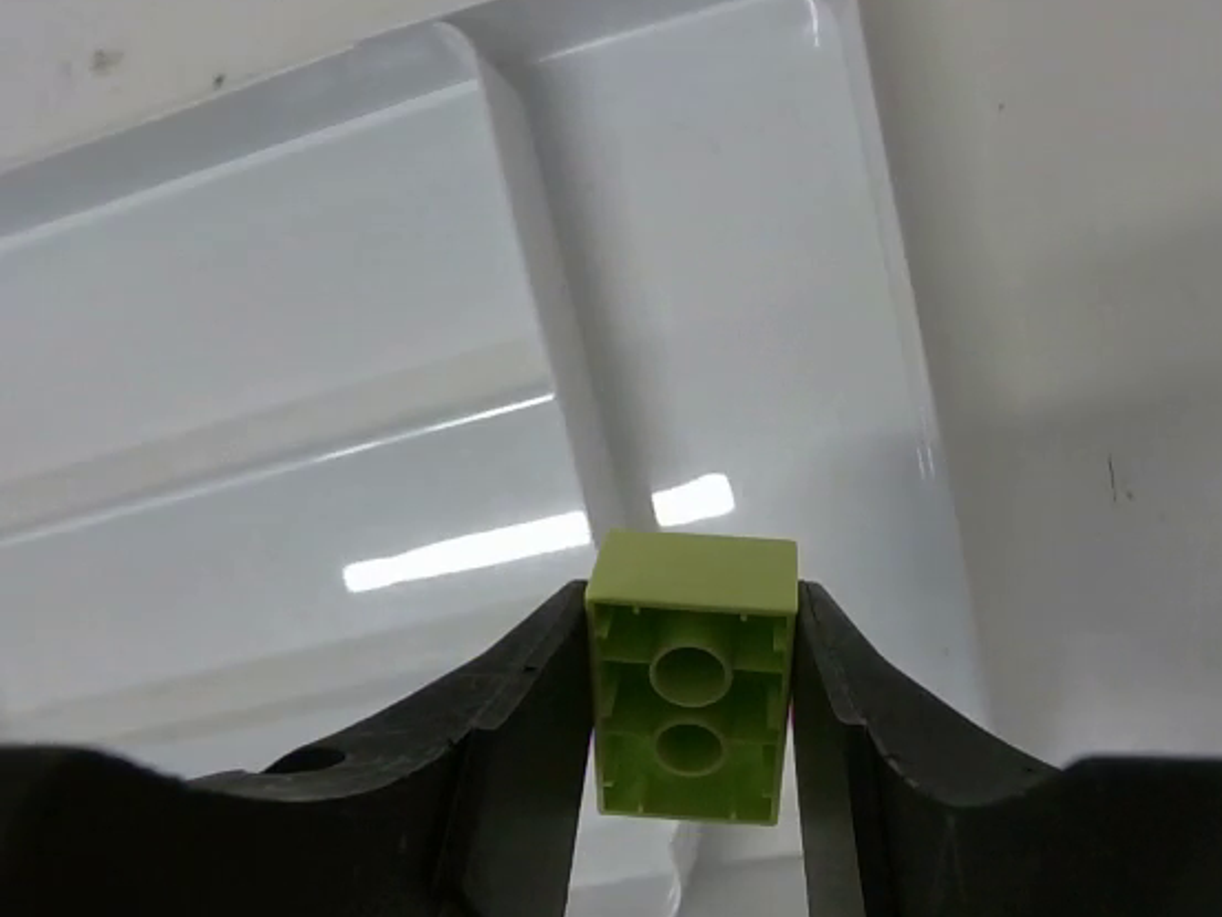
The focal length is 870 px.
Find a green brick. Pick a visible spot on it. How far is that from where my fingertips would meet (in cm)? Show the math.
Where the fingertips would meet: at (692, 602), depth ~ 14.9 cm
Green brick: at (690, 608), depth ~ 12.9 cm
Ahead = object depth - fingertip depth = 12.9 - 14.9 = -2.0 cm
Right of the fingertips ~ 0.0 cm
Down from the fingertips ~ -0.2 cm
Distance = sqrt(ahead**2 + right**2 + down**2) = sqrt((-2.0)**2 + 0.0**2 + (-0.2)**2) = 2.0 cm
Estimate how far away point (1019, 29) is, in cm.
24.8
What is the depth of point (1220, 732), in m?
0.25
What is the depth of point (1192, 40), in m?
0.24
